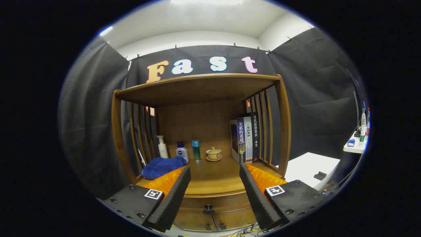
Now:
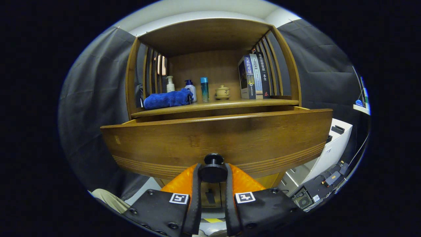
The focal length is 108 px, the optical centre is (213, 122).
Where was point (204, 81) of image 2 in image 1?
[196, 145]
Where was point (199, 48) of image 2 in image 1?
[189, 101]
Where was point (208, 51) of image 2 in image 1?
[199, 102]
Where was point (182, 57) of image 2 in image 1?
[171, 108]
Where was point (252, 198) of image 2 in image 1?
on the gripper
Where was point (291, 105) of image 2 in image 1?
hidden
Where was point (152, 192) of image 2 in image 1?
on the gripper
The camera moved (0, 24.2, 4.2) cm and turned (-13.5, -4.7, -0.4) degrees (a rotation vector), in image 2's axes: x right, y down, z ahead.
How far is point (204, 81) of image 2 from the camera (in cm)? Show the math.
Match in image 1: (196, 145)
Lens distortion: too large to triangulate
Depth by eye ≈ 52.1 cm
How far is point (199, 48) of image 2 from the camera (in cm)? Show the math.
Match in image 1: (189, 101)
Lens distortion: too large to triangulate
Depth by eye ≈ 48.9 cm
